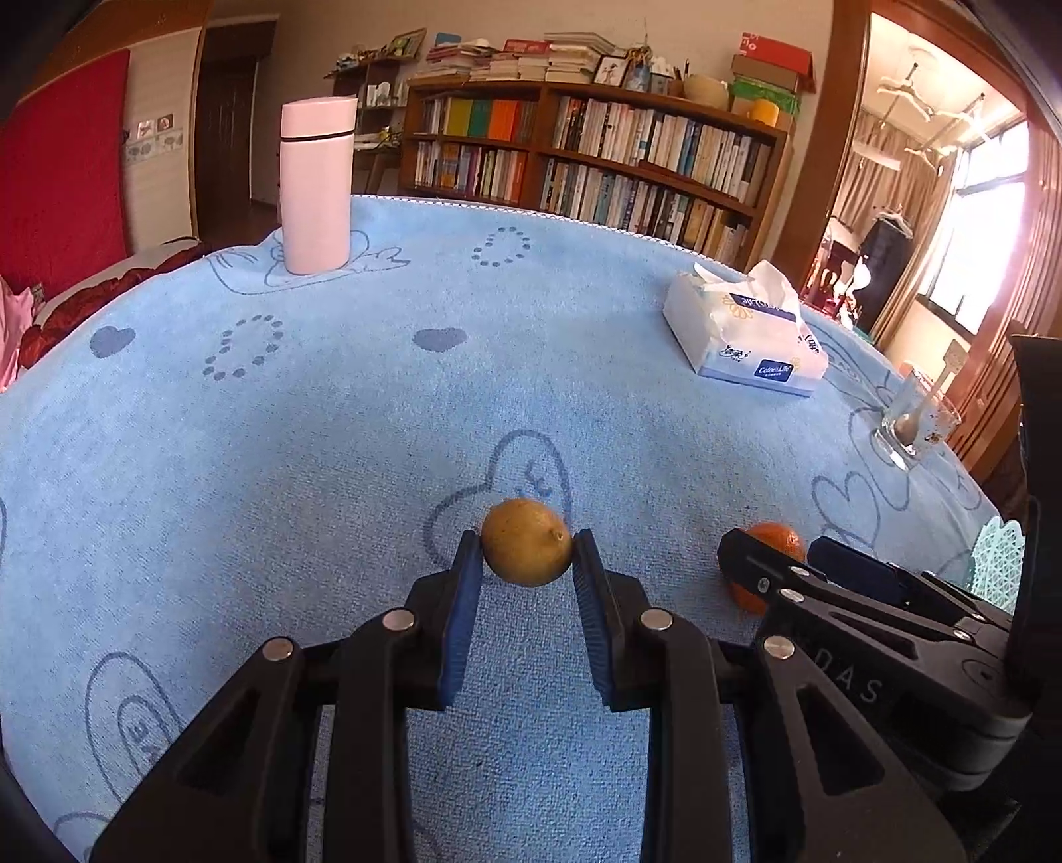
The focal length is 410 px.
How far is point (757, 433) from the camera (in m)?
0.235
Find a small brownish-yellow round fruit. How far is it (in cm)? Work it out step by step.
Location: (525, 538)
Edges: (482, 542), (571, 542)
Apparent size = 571 − 482 = 89 px
Physical size ≈ 2.5 cm
Distance from the camera = focal length × physical size ÷ apparent size = 410 × 2.5 ÷ 89 = 11.5 cm
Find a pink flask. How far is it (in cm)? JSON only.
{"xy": [315, 127], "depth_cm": 21.2}
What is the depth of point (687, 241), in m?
1.089
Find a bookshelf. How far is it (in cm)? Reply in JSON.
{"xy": [687, 199], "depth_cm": 102.4}
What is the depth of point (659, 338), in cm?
29.7
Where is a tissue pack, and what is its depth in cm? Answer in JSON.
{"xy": [735, 336], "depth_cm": 25.1}
